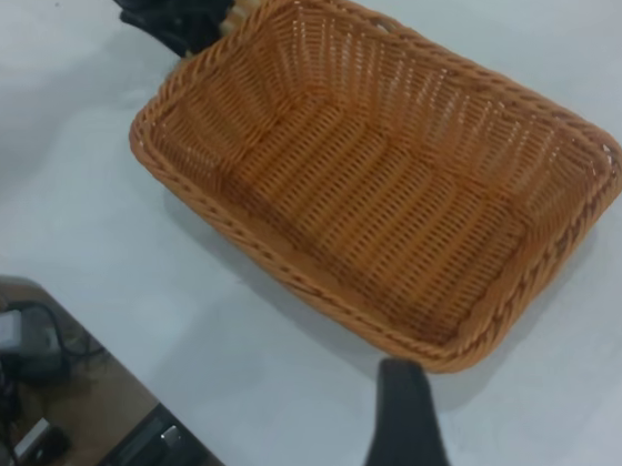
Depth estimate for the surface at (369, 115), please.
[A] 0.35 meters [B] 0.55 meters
[B] 0.55 meters
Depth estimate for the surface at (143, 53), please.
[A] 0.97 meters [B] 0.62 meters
[B] 0.62 meters
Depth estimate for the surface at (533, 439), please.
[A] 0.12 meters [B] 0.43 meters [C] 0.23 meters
[B] 0.43 meters
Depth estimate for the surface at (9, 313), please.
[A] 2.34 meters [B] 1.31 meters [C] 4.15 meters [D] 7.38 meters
[B] 1.31 meters
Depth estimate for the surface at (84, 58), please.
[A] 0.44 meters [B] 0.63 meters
[B] 0.63 meters
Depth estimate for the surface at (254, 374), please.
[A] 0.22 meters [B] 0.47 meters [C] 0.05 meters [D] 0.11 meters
[B] 0.47 meters
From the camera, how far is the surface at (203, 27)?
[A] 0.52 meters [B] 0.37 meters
[A] 0.52 meters
